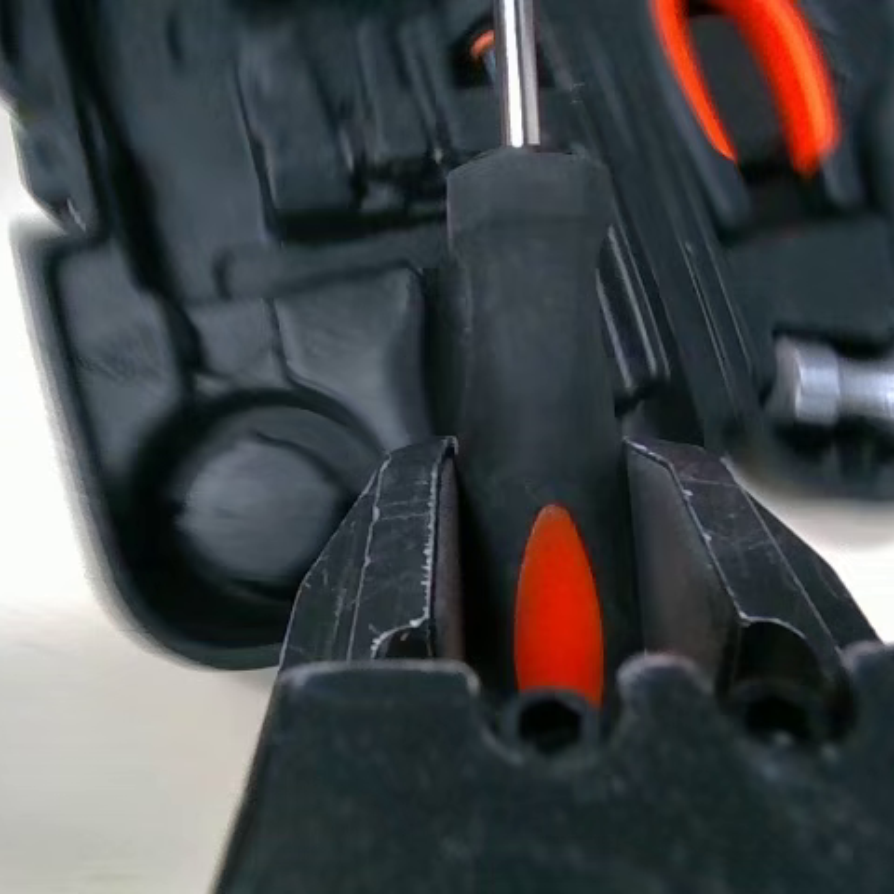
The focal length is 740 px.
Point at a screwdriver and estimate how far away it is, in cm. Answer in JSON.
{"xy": [542, 479], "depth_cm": 9.3}
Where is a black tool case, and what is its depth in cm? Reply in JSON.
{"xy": [237, 159], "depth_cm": 15.6}
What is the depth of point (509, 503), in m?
0.09
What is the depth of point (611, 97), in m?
0.17
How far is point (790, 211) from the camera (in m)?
0.17
